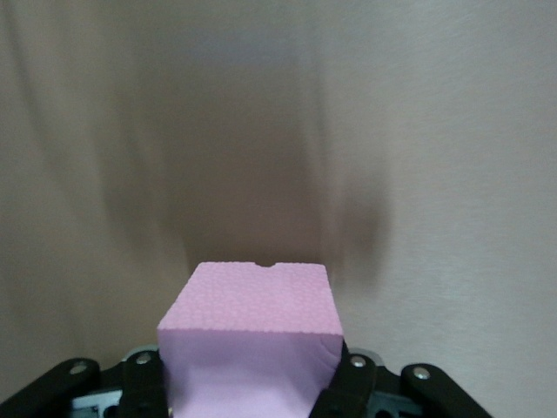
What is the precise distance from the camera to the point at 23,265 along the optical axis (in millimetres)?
200

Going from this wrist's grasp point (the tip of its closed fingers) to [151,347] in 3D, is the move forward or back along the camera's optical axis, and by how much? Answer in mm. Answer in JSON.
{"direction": "back", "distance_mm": 43}

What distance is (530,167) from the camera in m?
0.14

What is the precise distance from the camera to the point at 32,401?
0.09 meters

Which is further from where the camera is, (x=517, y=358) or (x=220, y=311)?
(x=517, y=358)

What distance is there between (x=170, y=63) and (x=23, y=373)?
216 millimetres

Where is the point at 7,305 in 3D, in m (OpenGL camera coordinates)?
(-0.170, -0.058, -0.208)

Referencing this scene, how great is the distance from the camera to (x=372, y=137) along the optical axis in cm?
14.9

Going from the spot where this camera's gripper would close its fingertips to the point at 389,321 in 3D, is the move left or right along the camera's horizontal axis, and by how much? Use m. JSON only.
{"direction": "right", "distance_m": 0.063}

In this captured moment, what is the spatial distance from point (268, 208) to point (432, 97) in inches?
3.43

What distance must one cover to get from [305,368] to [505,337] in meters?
0.11

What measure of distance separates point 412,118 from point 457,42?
0.03 metres

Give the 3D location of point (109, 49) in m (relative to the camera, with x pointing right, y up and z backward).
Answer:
(-0.085, 0.081, -0.165)

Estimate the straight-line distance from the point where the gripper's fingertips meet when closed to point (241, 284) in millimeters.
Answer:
42

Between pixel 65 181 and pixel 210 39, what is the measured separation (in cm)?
11.0

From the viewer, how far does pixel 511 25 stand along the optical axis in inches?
5.18

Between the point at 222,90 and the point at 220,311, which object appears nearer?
the point at 220,311

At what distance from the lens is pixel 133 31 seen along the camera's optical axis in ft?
0.53

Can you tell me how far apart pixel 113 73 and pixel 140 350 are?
5.20 inches

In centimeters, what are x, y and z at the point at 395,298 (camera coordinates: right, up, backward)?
(5.5, -4.1, -16.0)

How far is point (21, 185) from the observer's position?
0.622 ft

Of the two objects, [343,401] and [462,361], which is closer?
[343,401]

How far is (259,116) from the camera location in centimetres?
15.7

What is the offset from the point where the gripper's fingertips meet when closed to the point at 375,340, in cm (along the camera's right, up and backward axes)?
(5.7, -0.1, -0.2)

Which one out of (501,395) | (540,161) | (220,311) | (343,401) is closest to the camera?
(343,401)

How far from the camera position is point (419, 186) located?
14.9 cm

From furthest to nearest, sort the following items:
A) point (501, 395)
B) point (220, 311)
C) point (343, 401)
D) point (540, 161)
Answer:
point (501, 395)
point (540, 161)
point (220, 311)
point (343, 401)
